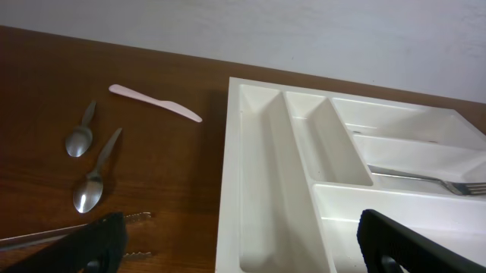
Laterally, the fork lies away from the gripper tips by 0.330 m right.
The gap from the gripper tips to the spoon @ (88,190) is around 0.227 m.
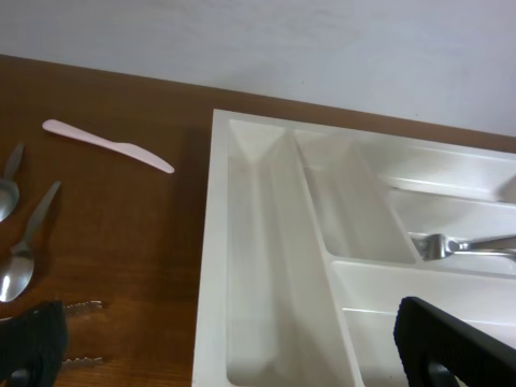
Laterally, the spoon @ (11,278) lies away from the gripper tips by 0.160 m left.
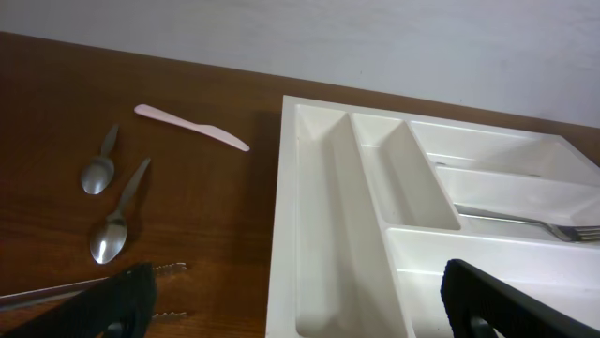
Laterally, the fork lies away from the gripper tips by 0.330 m right.
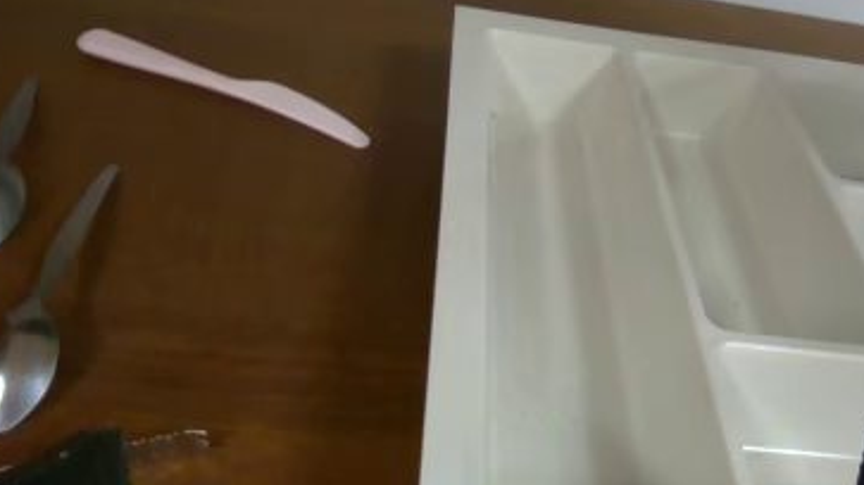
Laterally, the spoon @ (8,381) lies away from the gripper tips by 0.160 m left.
